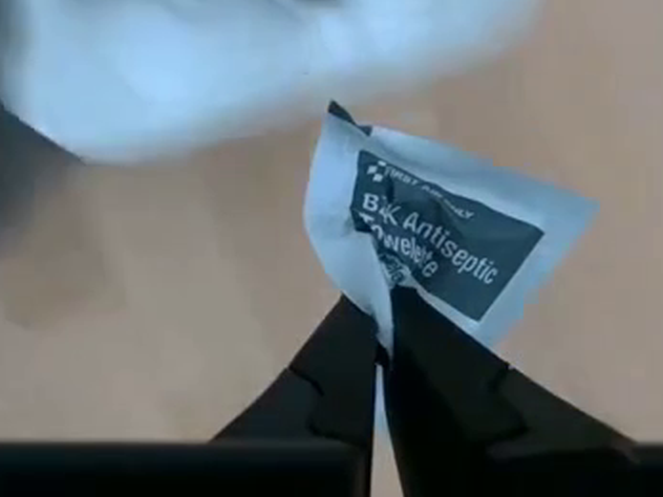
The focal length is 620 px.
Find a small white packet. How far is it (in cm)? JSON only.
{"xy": [434, 222], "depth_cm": 10.9}
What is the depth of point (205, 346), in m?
0.255
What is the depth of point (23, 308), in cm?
24.6
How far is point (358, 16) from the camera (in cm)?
22.5
